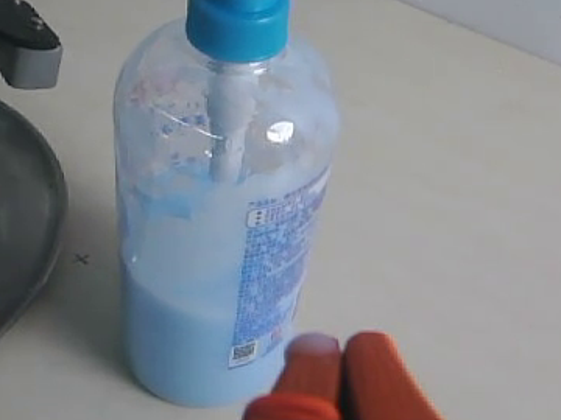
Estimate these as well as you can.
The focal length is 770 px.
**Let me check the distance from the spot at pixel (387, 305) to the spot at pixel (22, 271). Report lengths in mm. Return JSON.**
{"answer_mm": 198}

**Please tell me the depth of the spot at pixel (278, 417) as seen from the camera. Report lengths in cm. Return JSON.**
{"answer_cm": 9.1}

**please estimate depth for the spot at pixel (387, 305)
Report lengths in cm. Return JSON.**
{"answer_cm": 43.6}

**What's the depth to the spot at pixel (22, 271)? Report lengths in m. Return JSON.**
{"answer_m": 0.417}

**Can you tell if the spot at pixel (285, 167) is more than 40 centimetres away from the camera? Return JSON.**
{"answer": false}

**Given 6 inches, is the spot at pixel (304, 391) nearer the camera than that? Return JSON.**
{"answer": true}

